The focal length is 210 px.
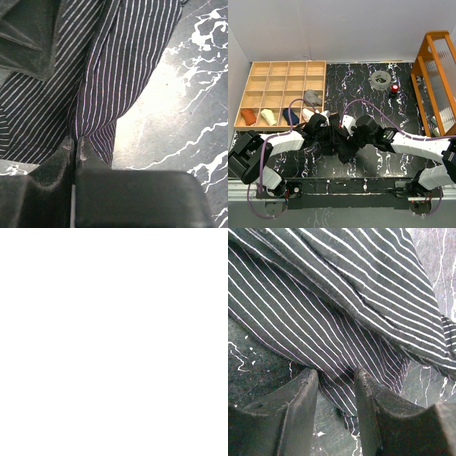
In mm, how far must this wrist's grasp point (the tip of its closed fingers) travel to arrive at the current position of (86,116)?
33

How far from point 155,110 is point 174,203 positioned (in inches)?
7.51

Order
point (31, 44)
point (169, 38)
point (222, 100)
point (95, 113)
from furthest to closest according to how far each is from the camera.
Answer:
point (222, 100)
point (169, 38)
point (95, 113)
point (31, 44)

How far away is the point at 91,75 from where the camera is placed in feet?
0.59

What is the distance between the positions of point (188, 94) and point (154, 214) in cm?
21.1

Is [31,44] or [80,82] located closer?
[31,44]

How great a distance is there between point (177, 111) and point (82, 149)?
0.470 feet

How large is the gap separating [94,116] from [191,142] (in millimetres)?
115

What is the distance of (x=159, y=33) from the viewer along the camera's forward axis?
0.647 ft

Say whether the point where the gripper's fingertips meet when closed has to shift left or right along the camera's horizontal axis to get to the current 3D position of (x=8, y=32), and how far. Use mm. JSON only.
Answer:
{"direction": "left", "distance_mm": 33}

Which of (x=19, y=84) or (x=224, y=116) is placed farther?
(x=224, y=116)

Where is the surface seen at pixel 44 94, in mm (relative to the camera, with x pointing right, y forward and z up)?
(-64, 180, 17)

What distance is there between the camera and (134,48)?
0.19 meters

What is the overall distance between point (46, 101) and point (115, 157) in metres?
0.09

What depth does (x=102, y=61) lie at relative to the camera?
186mm

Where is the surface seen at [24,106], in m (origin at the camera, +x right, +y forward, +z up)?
(-0.081, 0.177, 0.007)

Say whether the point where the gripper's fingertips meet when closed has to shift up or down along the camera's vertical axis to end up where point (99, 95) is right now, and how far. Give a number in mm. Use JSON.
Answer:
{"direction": "up", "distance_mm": 35}

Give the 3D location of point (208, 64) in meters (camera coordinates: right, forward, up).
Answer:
(0.098, 0.229, 0.051)

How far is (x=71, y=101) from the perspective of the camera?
0.18m

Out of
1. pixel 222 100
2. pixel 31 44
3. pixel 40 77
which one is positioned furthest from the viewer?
pixel 222 100

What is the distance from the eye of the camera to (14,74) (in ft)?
0.58

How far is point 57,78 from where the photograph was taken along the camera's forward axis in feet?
0.60

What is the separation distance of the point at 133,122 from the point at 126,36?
0.08 meters

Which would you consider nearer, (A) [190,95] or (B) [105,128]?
(B) [105,128]

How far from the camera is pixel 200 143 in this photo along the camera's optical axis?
23.5 cm

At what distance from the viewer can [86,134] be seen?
0.18 metres

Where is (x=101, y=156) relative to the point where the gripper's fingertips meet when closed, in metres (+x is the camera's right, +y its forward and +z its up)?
(0.015, 0.040, -0.019)
